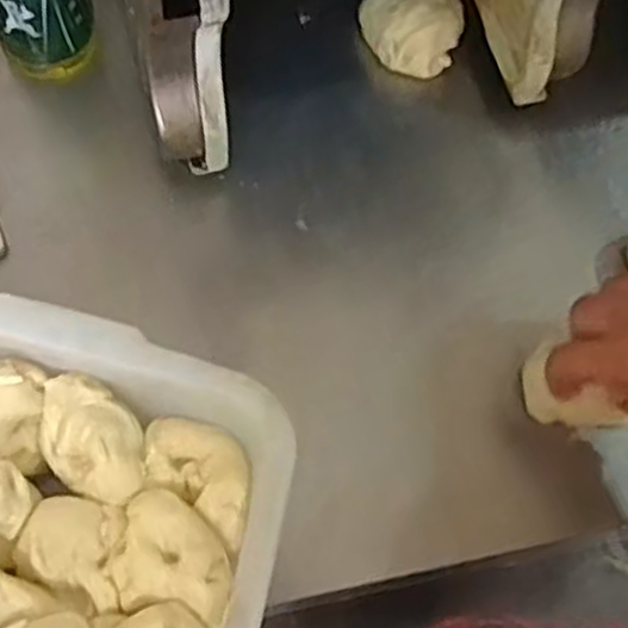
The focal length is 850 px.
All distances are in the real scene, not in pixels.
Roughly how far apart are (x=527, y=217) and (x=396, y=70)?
138 millimetres

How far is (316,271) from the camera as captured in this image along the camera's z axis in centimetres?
58.4

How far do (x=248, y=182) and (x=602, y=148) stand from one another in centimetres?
25.0

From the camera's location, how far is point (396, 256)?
595mm

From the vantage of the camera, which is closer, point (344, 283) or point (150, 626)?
point (150, 626)

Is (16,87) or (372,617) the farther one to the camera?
(372,617)

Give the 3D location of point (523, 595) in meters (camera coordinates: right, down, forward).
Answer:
(0.274, 0.375, 1.190)

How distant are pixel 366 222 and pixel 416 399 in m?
0.12

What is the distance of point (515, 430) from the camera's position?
594 mm

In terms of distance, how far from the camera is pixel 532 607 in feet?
3.89

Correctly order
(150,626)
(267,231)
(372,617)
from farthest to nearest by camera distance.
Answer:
(372,617), (267,231), (150,626)

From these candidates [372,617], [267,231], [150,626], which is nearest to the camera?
[150,626]

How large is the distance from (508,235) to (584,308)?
12.9 centimetres

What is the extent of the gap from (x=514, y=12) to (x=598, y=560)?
978mm

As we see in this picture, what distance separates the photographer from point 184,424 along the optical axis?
47.2 centimetres

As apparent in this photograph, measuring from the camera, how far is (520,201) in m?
0.61

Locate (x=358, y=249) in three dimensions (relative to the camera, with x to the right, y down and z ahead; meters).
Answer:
(0.028, -0.044, 0.588)

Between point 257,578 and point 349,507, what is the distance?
19.8cm

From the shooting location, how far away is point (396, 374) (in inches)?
23.40

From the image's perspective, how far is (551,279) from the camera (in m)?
0.60

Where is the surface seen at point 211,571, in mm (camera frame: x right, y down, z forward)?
(-53, 131, 431)

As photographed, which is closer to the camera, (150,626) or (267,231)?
(150,626)

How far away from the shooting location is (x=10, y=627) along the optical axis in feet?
1.34
